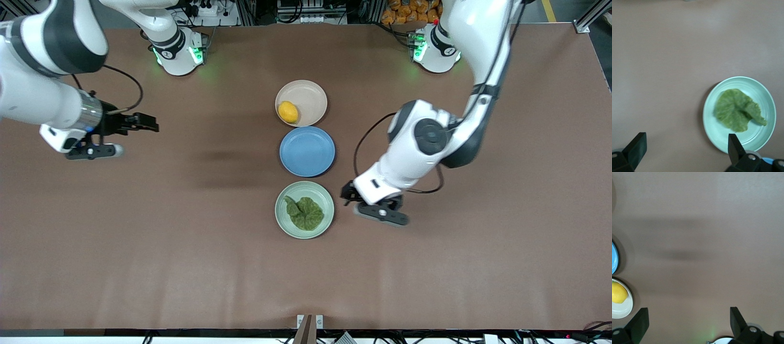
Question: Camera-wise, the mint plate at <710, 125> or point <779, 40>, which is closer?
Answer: The mint plate at <710, 125>

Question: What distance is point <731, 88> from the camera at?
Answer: 14.3 inches

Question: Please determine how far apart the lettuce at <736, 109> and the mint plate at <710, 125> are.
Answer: 3.1 inches

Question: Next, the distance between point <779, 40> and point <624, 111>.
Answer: 18.7 inches

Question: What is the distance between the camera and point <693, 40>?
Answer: 14.5 inches

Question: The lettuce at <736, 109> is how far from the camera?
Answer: 14.2 inches

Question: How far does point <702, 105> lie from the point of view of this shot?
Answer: 14.1 inches

